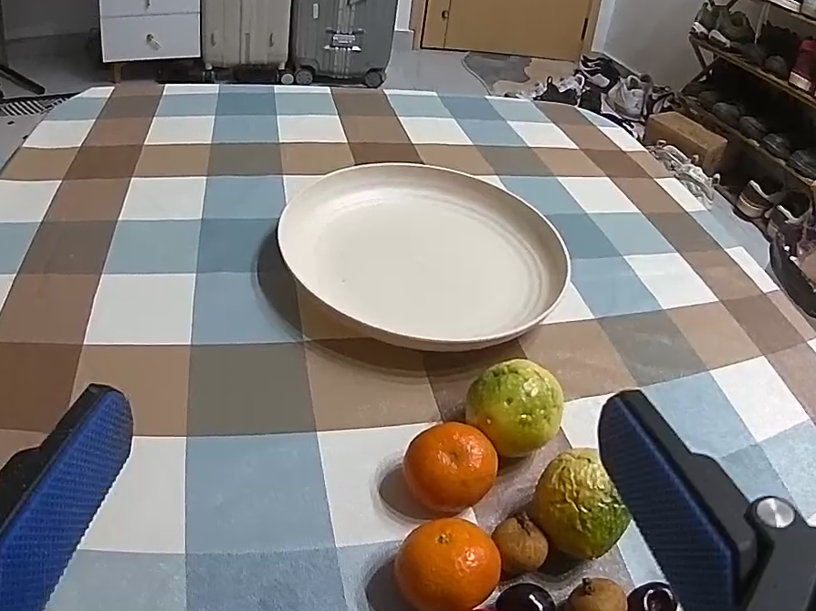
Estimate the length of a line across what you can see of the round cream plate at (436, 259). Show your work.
Physical size: about 19.5 cm
Edge pixels: (279, 228), (565, 285)
Apparent size = sqrt((565 - 279)^2 + (285 - 228)^2) = 292 px
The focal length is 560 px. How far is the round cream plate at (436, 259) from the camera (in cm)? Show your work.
Depth = focal length * physical size / apparent size = 560 * 19.5 / 292 = 37.4 cm
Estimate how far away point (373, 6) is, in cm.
174.7
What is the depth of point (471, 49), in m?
2.450
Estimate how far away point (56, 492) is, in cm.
7.4
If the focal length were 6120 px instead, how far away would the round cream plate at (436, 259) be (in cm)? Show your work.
Depth = focal length * physical size / apparent size = 6120 * 19.5 / 292 = 408.7 cm
